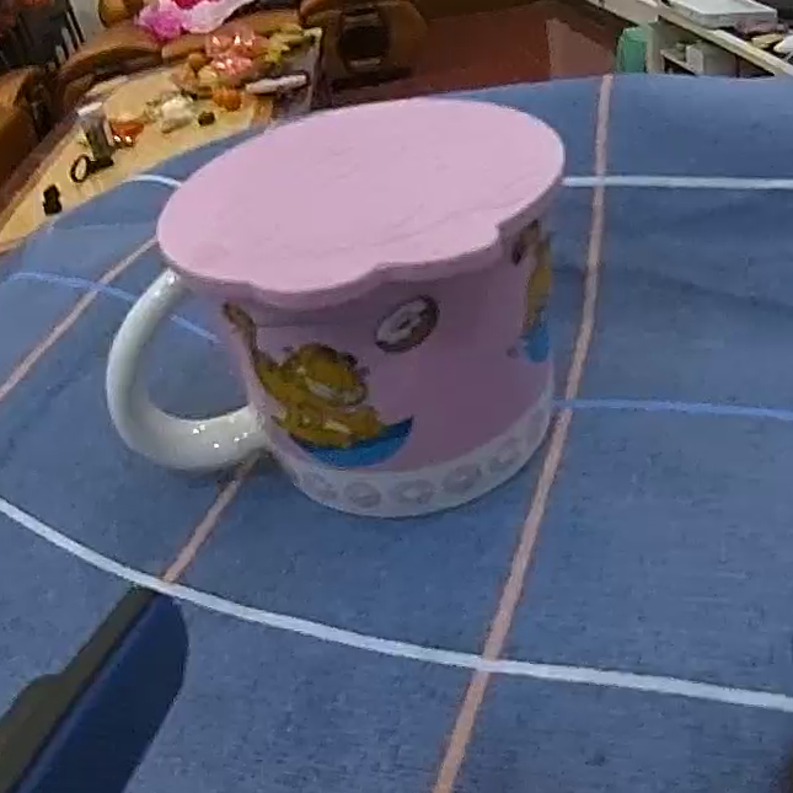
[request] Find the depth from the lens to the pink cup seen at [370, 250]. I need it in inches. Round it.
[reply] 6 inches
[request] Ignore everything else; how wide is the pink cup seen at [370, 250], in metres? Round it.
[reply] 0.10 metres
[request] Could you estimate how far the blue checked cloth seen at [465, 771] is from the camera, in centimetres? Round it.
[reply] 14 centimetres
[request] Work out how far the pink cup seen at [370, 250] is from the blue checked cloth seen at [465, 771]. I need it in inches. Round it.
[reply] 4 inches
